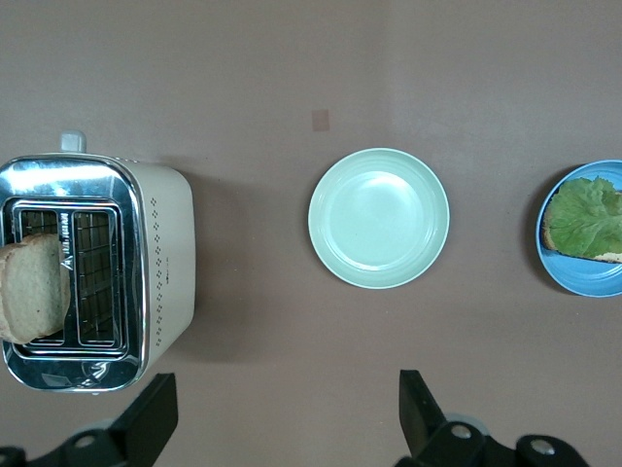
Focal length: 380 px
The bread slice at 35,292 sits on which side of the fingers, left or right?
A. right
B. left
B

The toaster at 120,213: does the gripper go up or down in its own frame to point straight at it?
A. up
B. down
A

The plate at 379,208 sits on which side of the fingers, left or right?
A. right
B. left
A

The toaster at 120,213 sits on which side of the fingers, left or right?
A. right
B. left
B

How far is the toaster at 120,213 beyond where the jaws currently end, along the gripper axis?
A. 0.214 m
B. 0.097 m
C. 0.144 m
A

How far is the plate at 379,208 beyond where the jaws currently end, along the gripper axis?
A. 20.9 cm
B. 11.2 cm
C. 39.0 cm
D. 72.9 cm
C

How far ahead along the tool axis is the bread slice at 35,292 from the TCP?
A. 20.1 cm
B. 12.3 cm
A

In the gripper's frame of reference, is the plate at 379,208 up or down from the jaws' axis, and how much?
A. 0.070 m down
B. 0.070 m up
B

